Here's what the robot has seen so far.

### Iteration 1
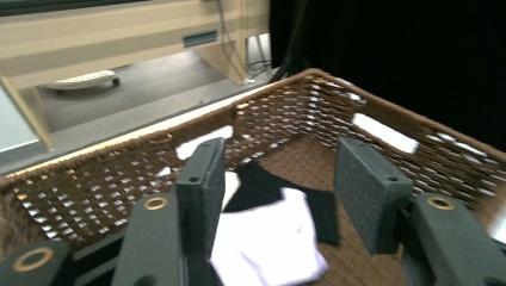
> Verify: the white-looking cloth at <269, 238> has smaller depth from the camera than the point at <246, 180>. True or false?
True.
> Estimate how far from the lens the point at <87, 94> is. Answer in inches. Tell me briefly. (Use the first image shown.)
Approximately 66.7 in.

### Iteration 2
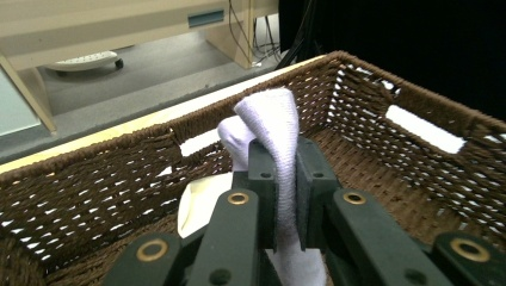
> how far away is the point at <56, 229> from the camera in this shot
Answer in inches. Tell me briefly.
Estimated at 8.7 in.
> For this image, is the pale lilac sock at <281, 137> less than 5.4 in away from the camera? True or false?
True.
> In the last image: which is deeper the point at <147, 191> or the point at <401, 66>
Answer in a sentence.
The more distant is the point at <401, 66>.
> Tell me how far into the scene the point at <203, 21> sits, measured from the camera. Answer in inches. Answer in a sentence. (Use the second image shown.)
It's 55.9 in away.
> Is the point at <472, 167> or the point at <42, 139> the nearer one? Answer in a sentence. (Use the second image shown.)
The point at <472, 167> sits closer.
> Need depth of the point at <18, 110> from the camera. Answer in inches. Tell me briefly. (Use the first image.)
Looks like 45.1 in.
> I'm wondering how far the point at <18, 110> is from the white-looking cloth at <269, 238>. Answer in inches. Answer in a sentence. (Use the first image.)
The distance is about 55.2 in.
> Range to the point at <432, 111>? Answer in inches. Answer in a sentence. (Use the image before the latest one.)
I'd estimate 44.2 in.
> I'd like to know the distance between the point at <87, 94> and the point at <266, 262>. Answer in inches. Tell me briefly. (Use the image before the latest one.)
73.5 in or so.
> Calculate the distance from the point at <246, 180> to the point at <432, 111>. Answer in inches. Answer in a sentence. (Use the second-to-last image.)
That's roughly 45.0 in.
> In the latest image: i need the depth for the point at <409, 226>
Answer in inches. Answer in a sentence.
Its depth is about 10.9 in.
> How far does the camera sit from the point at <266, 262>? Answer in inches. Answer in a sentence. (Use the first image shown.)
The depth is 9.9 in.
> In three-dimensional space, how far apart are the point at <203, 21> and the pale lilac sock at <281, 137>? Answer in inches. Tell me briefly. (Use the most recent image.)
59.3 in or so.
